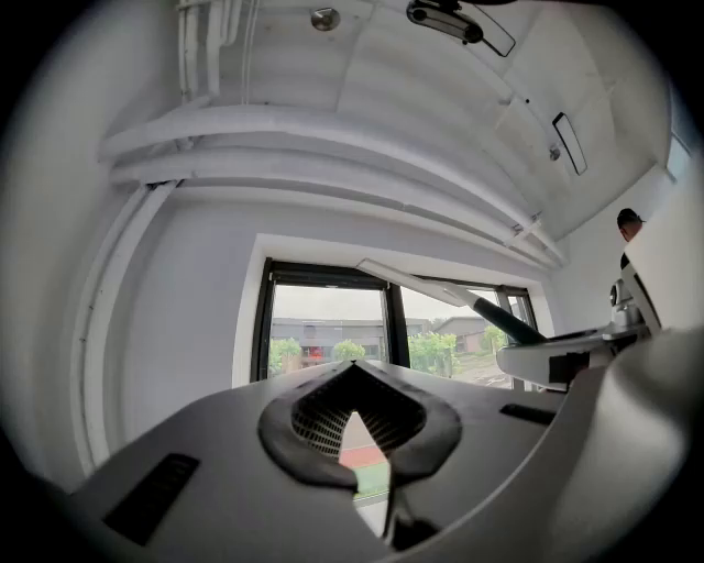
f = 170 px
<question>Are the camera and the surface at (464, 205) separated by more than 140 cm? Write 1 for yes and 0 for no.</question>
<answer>0</answer>
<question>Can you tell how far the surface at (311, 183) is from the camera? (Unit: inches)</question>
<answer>33.5 in</answer>
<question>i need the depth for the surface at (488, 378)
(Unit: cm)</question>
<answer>132.9 cm</answer>
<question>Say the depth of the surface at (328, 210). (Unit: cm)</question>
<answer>100.0 cm</answer>
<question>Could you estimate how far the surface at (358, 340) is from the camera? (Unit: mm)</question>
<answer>1158 mm</answer>
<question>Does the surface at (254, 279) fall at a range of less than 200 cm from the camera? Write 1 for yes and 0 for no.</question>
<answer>1</answer>
